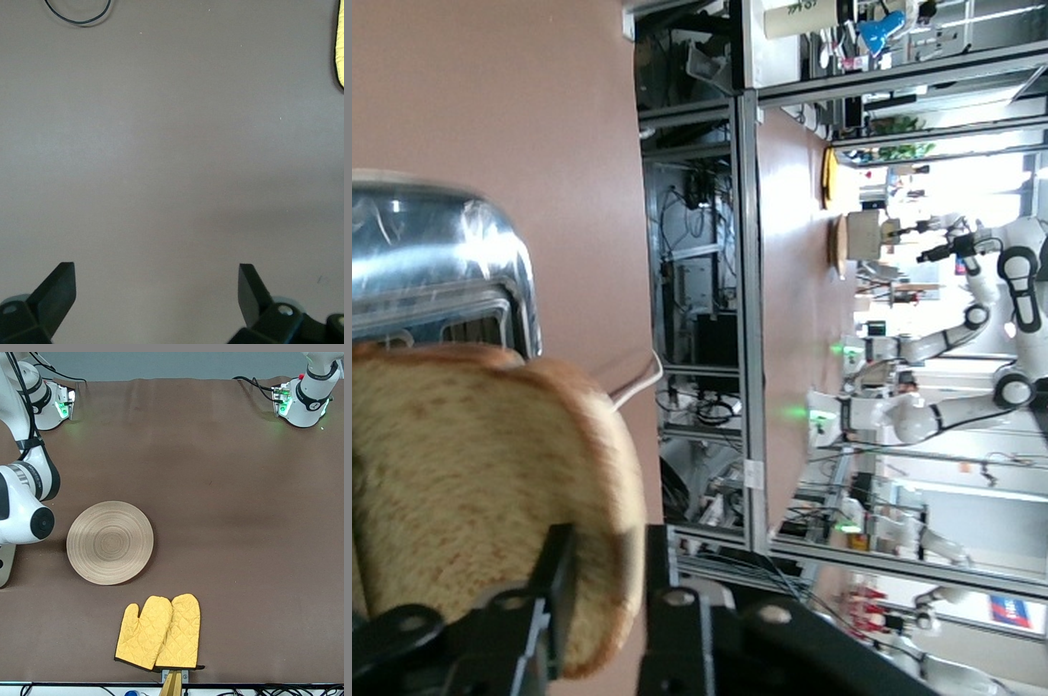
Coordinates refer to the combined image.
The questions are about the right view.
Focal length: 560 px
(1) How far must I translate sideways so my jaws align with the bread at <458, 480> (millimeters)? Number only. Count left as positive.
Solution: 47
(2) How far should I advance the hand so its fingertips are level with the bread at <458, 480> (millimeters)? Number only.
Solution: 11
